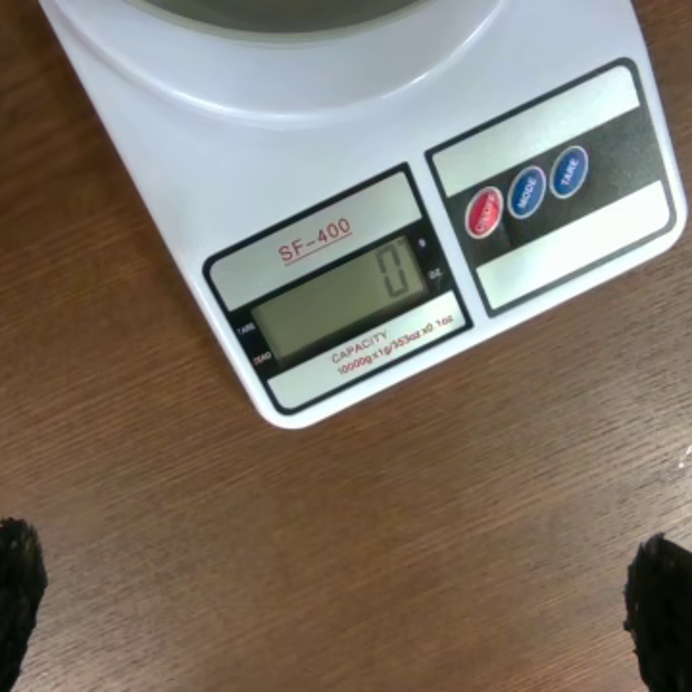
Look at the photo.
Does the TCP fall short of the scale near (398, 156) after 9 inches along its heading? Nope.
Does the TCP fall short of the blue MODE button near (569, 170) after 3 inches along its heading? Yep.
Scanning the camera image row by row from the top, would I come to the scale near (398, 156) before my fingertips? Yep.
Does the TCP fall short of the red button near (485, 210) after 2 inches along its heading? Yep.
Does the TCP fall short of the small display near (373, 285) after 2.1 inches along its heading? Yep.
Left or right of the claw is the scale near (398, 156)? right
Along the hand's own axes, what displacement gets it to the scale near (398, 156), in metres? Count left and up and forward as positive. [-0.016, 0.042, 0.117]
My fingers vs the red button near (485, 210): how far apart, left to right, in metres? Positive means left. -0.042
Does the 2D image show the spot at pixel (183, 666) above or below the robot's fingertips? Below.
